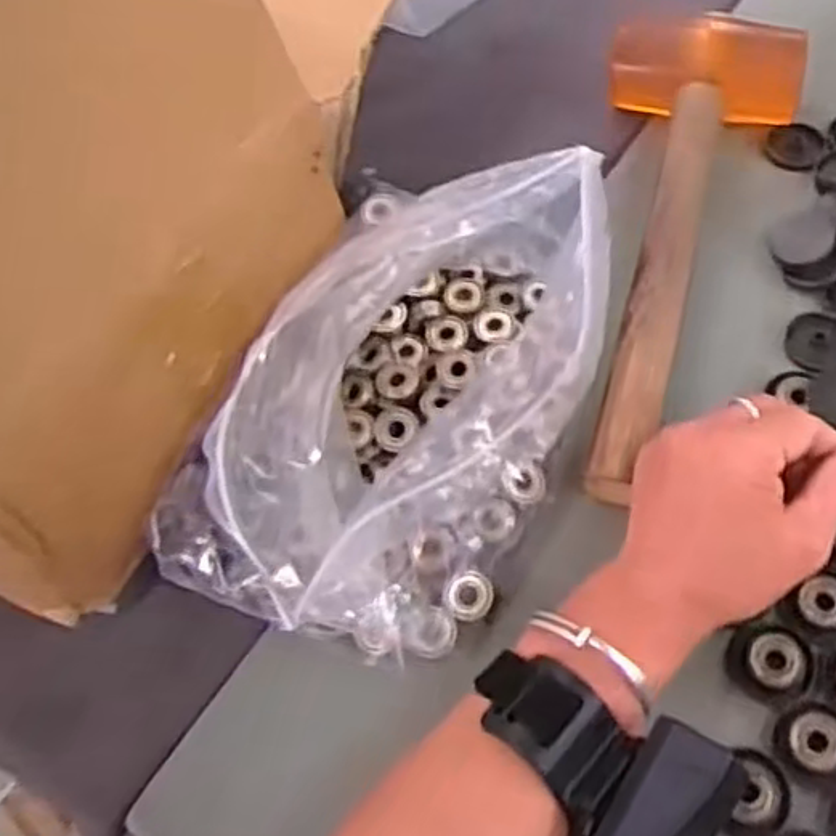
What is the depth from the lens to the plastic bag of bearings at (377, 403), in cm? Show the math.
Opposite edges: (575, 147), (338, 637)
Actual size parallel to the image plane ~ 23.3 cm
Size in the image = sqrt((575 - 338)**2 + (637 - 147)**2) = 544 px
Focal length ~ 970 px
Distance = focal length * actual size / size in the image = 970 * 23.3 / 544 = 41.5 cm
